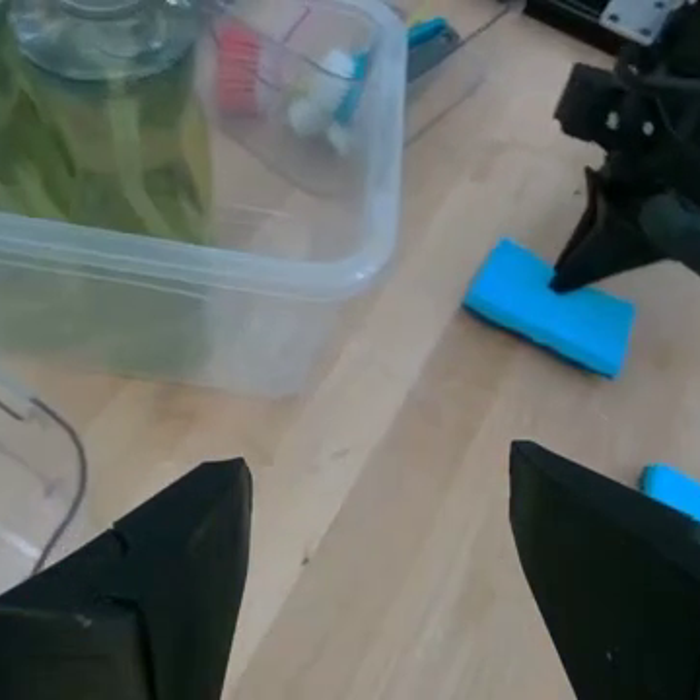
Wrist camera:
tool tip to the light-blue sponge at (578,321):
13.0 in
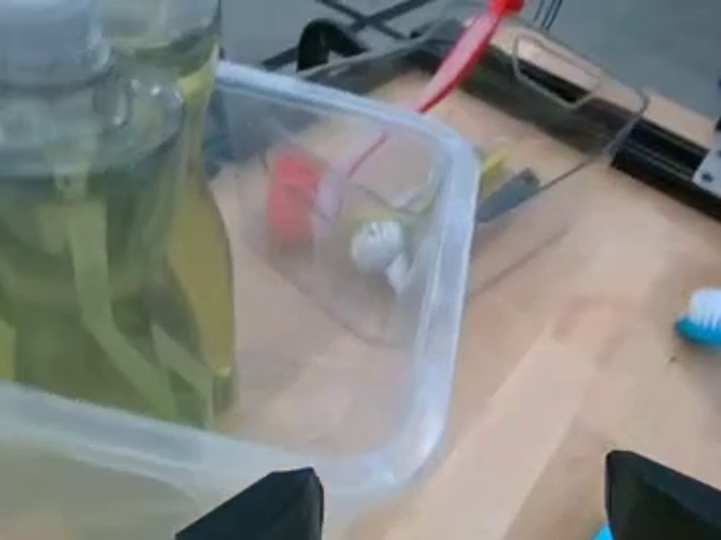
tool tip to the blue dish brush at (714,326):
14.6 in
